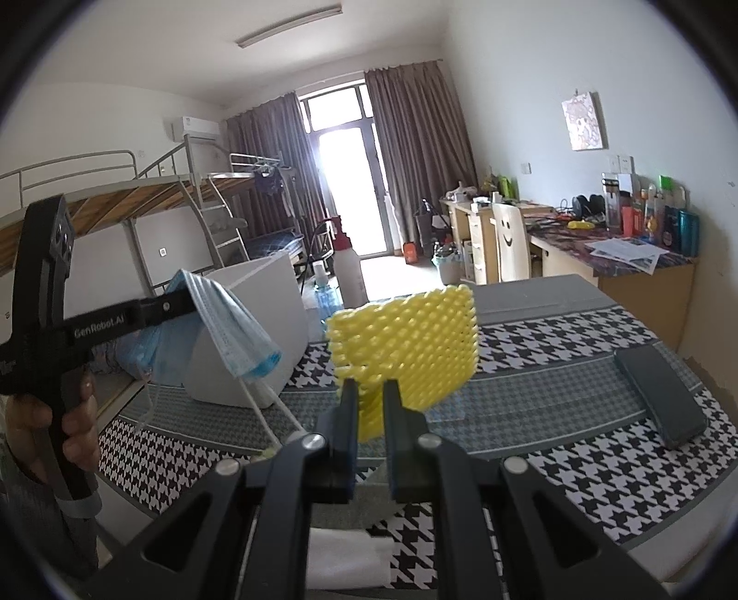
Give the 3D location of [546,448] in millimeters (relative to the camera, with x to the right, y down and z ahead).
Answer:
(159, 121, 197)

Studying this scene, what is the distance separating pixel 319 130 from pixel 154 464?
13.553 ft

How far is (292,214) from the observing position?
10.933 feet

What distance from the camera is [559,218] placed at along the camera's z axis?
1.017 m

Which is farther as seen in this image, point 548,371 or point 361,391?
point 548,371

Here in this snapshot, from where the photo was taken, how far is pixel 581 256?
595 mm

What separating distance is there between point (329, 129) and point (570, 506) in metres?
4.204

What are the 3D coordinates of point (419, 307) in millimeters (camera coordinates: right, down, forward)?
(25, -4, 141)

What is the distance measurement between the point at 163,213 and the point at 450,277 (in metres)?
3.028

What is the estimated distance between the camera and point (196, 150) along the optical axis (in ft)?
8.823

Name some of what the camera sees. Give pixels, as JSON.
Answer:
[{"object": "yellow foam net", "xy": [406, 344]}]

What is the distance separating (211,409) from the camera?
353mm

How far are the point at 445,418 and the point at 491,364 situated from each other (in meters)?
0.105

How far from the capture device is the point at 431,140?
308.5 centimetres

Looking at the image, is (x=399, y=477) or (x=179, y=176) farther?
(x=179, y=176)

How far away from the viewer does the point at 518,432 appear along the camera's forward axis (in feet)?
0.739

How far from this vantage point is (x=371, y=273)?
332.6 centimetres

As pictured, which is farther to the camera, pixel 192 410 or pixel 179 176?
pixel 179 176
